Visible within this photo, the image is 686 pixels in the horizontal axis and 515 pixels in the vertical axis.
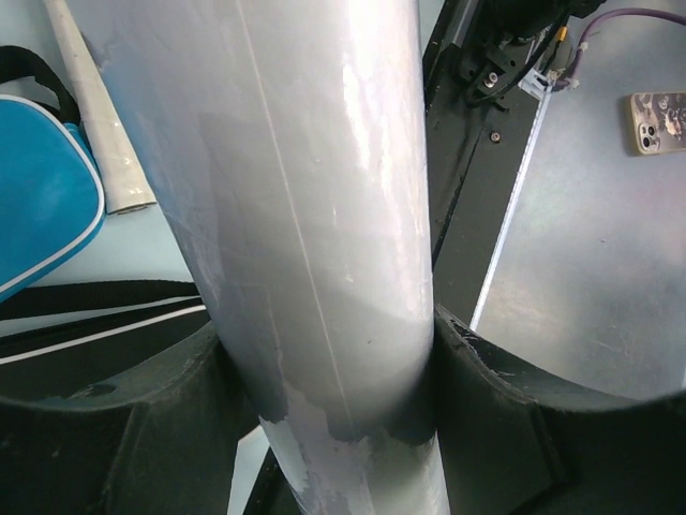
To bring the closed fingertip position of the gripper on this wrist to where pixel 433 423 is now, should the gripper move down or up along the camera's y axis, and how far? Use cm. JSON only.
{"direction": "down", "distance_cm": 3.0}

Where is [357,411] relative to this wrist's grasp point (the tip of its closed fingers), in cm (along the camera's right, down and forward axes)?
(0.5, 1.9, -4.7)

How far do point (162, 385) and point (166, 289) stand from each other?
0.752 feet

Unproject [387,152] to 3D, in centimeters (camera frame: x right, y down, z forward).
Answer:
(0.8, -2.0, 7.8)

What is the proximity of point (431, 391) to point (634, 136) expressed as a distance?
52.5 centimetres

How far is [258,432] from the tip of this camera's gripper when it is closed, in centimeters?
20.6

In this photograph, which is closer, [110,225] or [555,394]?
[555,394]

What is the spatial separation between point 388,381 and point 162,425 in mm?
52

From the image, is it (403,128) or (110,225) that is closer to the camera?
(403,128)

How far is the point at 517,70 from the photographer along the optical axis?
42.1 centimetres

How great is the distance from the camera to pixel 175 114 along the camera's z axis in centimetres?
6.7

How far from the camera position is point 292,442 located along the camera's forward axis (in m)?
0.112

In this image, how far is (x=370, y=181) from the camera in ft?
0.257

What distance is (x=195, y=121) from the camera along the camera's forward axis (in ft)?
0.219

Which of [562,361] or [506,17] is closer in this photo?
[506,17]

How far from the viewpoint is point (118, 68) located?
0.067 meters

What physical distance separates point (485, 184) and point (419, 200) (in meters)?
0.345

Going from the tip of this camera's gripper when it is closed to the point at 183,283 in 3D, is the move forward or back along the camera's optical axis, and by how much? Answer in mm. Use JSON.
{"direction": "forward", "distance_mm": 142}

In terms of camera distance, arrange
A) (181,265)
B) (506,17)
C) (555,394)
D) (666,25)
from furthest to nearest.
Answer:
1. (666,25)
2. (506,17)
3. (181,265)
4. (555,394)

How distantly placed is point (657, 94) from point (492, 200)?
298 mm

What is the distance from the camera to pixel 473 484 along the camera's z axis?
0.305 feet

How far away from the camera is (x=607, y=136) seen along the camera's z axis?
483 mm

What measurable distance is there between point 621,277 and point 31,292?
564mm

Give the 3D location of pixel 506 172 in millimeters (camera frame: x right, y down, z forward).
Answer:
(161, -89, 421)

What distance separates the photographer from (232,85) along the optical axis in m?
0.063

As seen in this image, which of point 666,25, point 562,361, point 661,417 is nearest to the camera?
point 661,417

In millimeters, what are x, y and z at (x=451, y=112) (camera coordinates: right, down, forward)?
(100, -142, 398)
